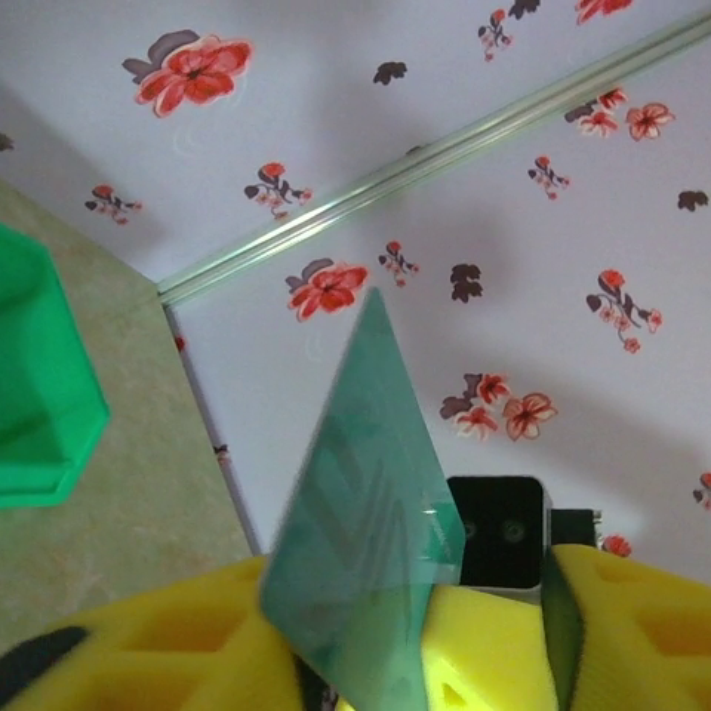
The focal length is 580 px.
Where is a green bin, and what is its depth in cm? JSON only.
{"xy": [18, 385], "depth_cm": 39.3}
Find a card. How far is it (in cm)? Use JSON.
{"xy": [353, 519], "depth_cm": 8.4}
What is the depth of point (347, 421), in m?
0.083
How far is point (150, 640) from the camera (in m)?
0.064
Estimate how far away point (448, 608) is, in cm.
12.1
